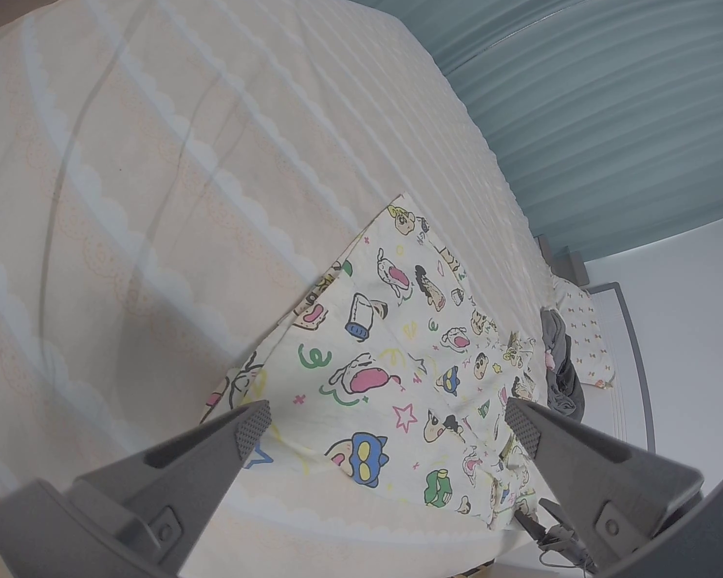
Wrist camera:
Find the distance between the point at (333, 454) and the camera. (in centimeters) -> Approximately 15.5 cm
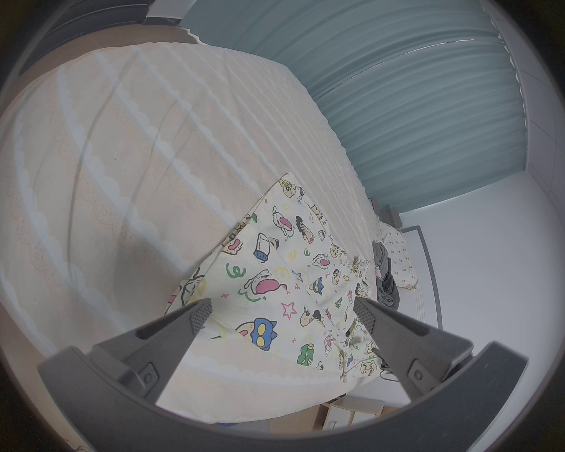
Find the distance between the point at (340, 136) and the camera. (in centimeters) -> Approximately 124.0 cm
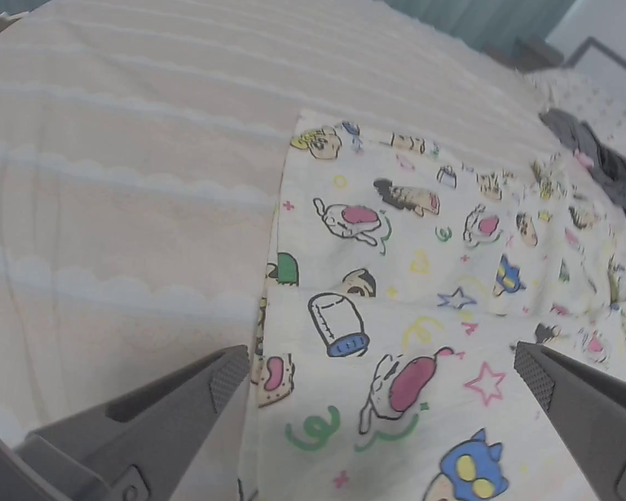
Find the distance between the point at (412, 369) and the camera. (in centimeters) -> Approximately 13.3 cm
